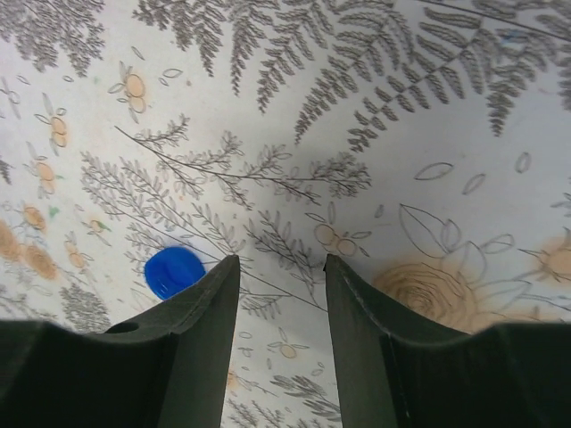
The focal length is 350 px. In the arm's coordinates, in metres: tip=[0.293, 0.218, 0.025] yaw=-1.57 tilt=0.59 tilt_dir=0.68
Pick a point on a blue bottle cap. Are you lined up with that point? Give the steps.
Blue bottle cap: at (173, 269)
Going straight down, the gripper lands at: (291, 251)
Error right in the image ≈ -0.065 m
Error up in the image ≈ -0.023 m
Image right, in the arm's axes = (cos(yaw), sin(yaw)) = (cos(-1.57), sin(-1.57)) = (0.001, -1.000)
Image up, in the arm's axes = (-sin(yaw), cos(yaw)) = (1.000, 0.001)
Move = error right * image right + error up * image up = -0.065 * (0.001, -1.000) + (-0.023) * (1.000, 0.001) = (-0.023, 0.065) m
Target = tip + move = (0.293, 0.218) + (-0.023, 0.065) = (0.270, 0.283) m
Length of the move = sqrt((-0.023)^2 + 0.065^2) = 0.069 m
Lined up (within 0.02 m)? 0.069 >= 0.02, so no
